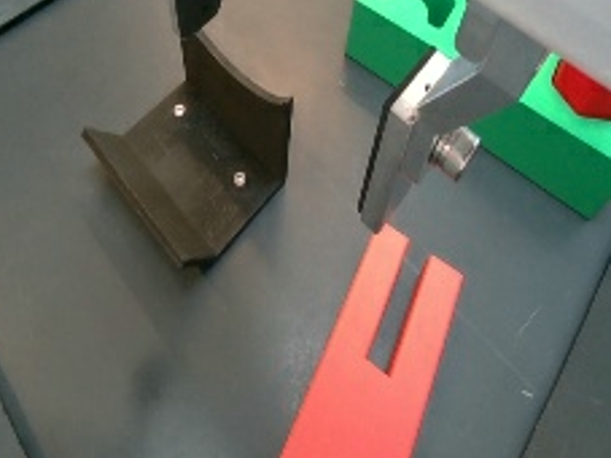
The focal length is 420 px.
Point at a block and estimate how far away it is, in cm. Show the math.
Location: (345, 453)
Edge pixels: (321, 362), (426, 404)
Size in the image = √((426 - 321)² + (404 - 362)²) = 113 px
Physical size ≈ 6.4 cm
Depth = focal length × physical size / size in the image = 420 × 6.4 / 113 = 23.8 cm
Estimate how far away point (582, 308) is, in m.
0.30
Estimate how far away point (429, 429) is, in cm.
26.5
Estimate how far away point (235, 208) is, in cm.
32.5
